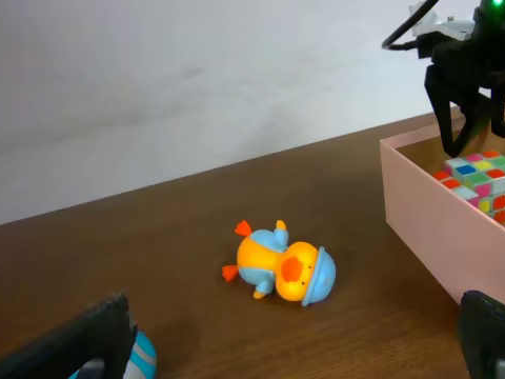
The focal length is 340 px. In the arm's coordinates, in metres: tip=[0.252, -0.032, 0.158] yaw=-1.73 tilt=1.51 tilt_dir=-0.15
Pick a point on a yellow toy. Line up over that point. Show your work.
Yellow toy: pixel (294, 267)
Going straight down, the gripper lands: below the picture
Gap right in the picture ≈ -0.028 m
Gap up in the picture ≈ 0.155 m
Picture right, in the arm's axes = (cos(yaw), sin(yaw)) = (cos(-1.73), sin(-1.73)) = (-0.159, -0.987)
Picture up, in the arm's axes = (-sin(yaw), cos(yaw)) = (0.987, -0.159)
Move = gap right × picture right + gap up × picture up = -0.028 × (-0.159, -0.987) + 0.155 × (0.987, -0.159) = (0.157, 0.003) m
Target = tip + move = (0.252, -0.032) + (0.157, 0.003) = (0.409, -0.029) m
Length of the move = √(0.157² + 0.003²) = 0.157 m
Lined up before the move (within 0.02 m)? 0.157 ≥ 0.02, so no
